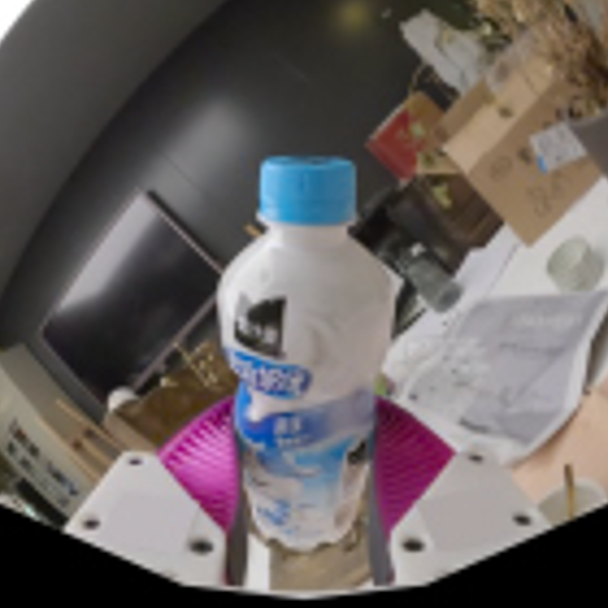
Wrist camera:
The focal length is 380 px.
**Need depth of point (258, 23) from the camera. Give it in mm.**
That's 2078mm.

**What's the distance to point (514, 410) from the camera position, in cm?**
About 43.3cm from the camera.

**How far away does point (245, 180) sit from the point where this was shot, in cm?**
About 232.3cm.

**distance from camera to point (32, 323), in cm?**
That's 258.3cm.

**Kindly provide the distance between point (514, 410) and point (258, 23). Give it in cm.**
approx 270.2cm

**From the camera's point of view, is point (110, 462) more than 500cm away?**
No

